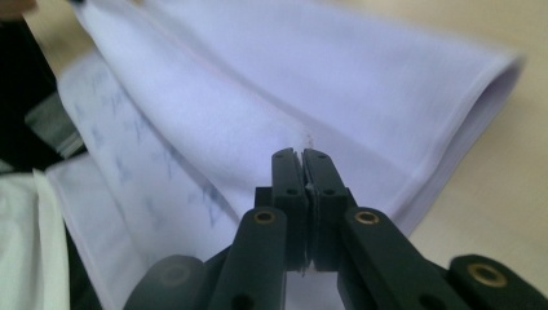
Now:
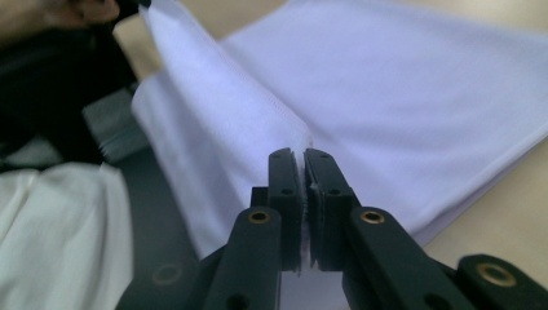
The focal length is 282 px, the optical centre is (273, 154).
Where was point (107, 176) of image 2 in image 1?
[39, 181]
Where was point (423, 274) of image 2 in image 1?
on the gripper
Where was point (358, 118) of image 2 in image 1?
[284, 76]
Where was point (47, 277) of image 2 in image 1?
out of view
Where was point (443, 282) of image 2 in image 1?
on the gripper
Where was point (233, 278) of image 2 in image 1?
on the gripper
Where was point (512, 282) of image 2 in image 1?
on the gripper
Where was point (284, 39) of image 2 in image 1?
out of view
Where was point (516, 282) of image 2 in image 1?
on the gripper
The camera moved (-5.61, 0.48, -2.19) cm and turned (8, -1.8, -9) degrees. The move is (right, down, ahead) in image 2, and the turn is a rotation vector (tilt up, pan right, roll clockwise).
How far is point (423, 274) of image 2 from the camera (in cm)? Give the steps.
Same point in image 1: it moves with the camera, so can't triangulate
Depth ≈ 5.2 cm
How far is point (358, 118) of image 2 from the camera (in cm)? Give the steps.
Same point in image 1: (284, 76)
Lens distortion: small
With the camera's turn undone = (284, 76) rotated by (-8, 1.8, 9) degrees = (301, 120)
Parallax in x = 301 − 358 = -57 px
Pixels from centre = 301 − 273 = 28 px
Depth = (focal length × move right − pixels from centre × move ahead) / parallax = (282 × (-5.61) − 28 × (-2.19)) / (-57) = (-1582.02 − (-61.32)) / (-57) = -1520.7 / (-57) = 26.7 cm
